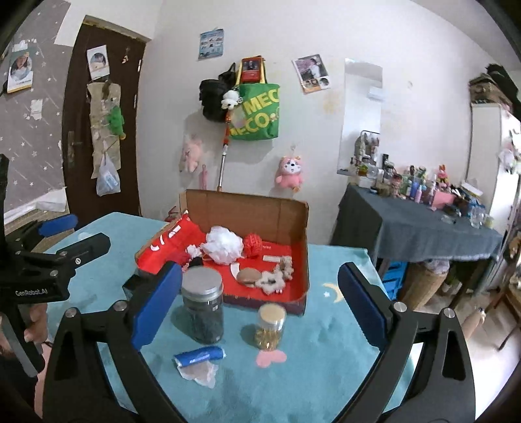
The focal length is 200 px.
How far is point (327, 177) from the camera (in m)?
1.359
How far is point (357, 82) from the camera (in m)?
1.079
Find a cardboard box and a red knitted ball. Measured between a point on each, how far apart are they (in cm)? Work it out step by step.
Cardboard box: at (279, 221), depth ~ 55.3 cm
Red knitted ball: at (252, 243), depth ~ 48.3 cm
Offset in the image plane ~ 8.7 cm
Depth offset = 55.3 - 48.3 = 7.0 cm
Straight-line distance = sqrt(offset in the image plane**2 + depth offset**2) = sqrt(8.7**2 + 7.0**2) = 11.2 cm
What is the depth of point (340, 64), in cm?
105.8
